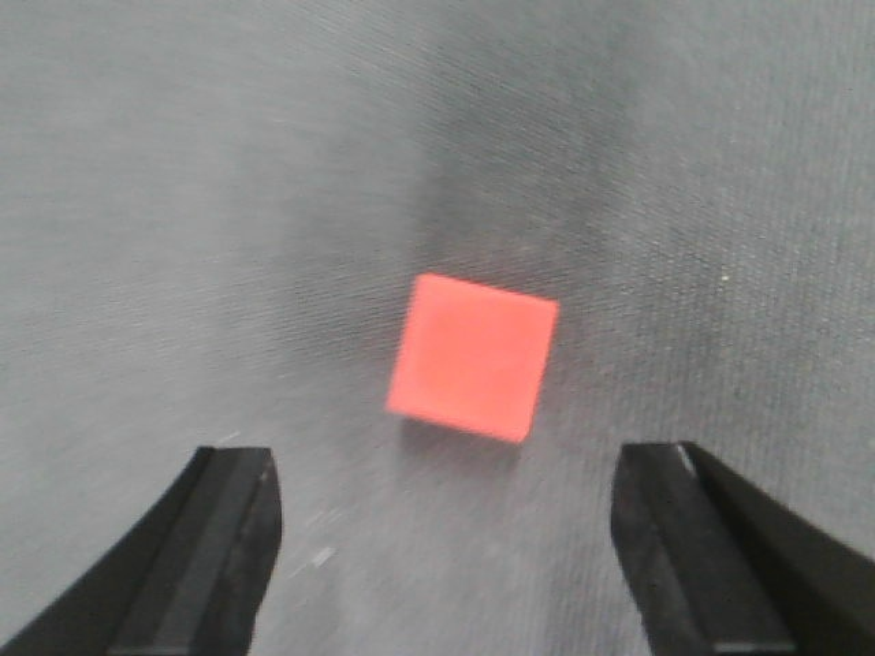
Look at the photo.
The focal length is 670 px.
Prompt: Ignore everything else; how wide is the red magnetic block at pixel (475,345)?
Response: 0.035 m, roughly.

